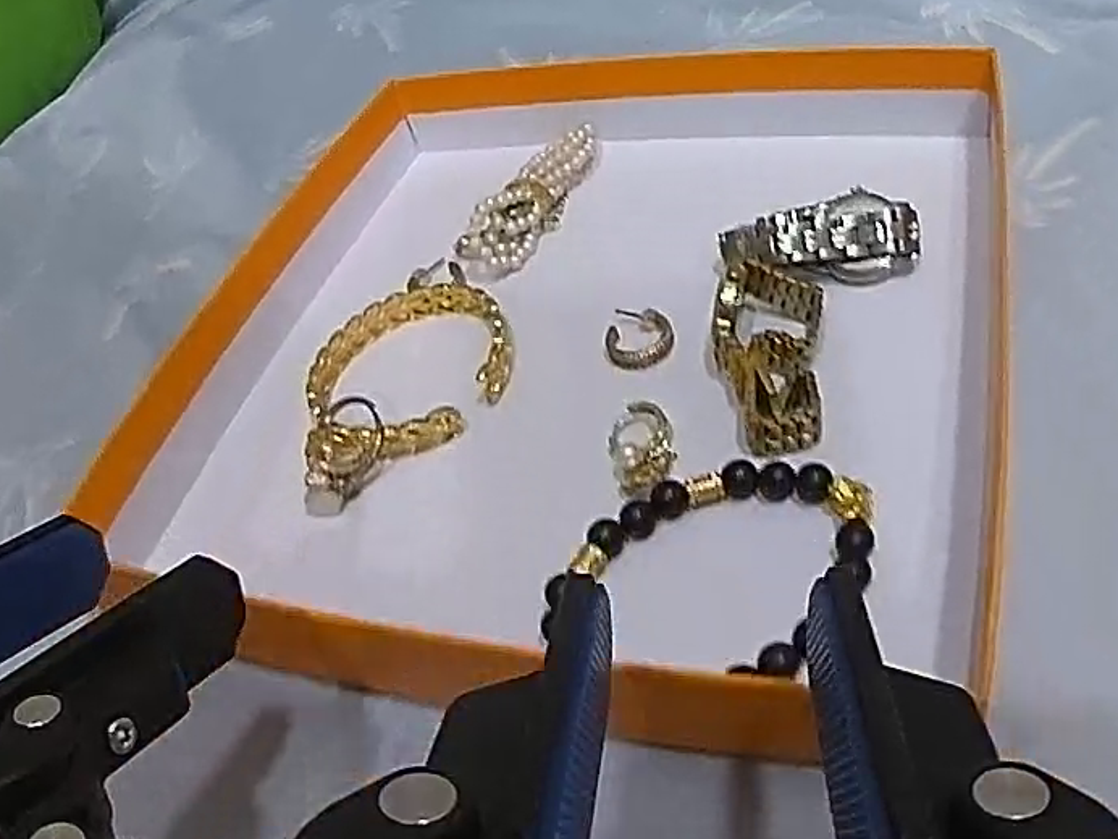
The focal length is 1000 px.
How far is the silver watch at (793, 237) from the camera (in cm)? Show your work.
Actual size ≈ 5.3 cm
Opposite edges: (721, 237), (921, 237)
Size in the image = 921 - 721 = 200 px
Distance = focal length · actual size / size in the image = 1000 · 5.3 / 200 = 26.5 cm
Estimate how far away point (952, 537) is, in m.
0.200
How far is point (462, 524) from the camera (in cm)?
22.5
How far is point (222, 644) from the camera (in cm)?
14.3
